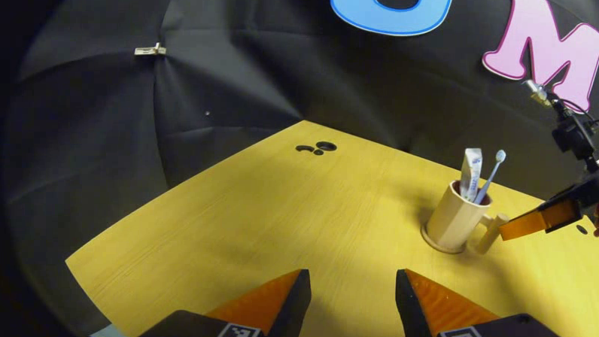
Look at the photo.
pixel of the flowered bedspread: Flowered bedspread not visible
pixel of the cup: (x=453, y=217)
desktop in view: Yes
which farther the spot at (x=343, y=107) or the spot at (x=278, y=156): The spot at (x=343, y=107)
3D dist the spot at (x=481, y=63) to the spot at (x=472, y=164): 33.3 cm
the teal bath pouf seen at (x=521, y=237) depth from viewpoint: Not in frame
